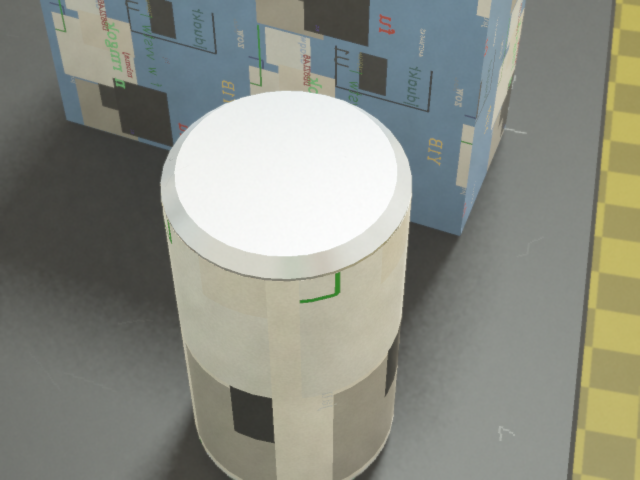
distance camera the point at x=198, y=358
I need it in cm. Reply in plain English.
It's 36.1 centimetres away.
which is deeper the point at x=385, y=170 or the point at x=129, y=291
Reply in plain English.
The point at x=129, y=291.
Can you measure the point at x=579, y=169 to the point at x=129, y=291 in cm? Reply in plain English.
Approximately 18.0 centimetres.
